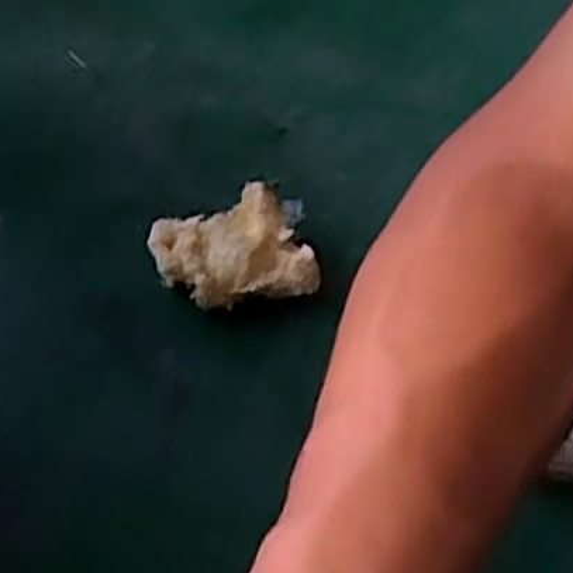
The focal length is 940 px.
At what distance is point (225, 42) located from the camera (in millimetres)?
783

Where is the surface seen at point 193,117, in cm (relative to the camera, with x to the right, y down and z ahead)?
(-7.2, -13.0, 71.4)

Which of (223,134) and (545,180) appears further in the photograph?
(223,134)

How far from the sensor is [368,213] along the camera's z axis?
2.159ft

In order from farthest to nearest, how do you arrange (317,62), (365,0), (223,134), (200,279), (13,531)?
(365,0) → (317,62) → (223,134) → (200,279) → (13,531)

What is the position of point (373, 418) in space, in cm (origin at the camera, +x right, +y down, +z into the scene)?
(2.8, 4.2, 30.4)

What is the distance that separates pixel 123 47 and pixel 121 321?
0.25 metres

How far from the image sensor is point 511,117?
338 millimetres

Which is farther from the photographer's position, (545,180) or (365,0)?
(365,0)

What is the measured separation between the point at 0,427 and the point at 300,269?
21.7 cm

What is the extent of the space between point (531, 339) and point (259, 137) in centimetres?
42.5

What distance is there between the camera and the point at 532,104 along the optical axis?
0.33 metres

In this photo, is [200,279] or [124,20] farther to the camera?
[124,20]

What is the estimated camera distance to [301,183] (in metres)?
0.69

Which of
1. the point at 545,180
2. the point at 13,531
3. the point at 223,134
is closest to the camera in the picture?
the point at 545,180

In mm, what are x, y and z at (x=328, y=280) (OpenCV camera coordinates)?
(29, -4, 641)

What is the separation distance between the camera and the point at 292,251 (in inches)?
24.70

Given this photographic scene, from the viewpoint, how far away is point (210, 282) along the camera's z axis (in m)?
0.62

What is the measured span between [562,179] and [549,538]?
0.28m

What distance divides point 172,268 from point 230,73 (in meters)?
0.21

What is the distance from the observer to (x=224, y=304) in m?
0.62

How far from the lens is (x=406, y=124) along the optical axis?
2.204ft

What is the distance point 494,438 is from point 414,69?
0.54m
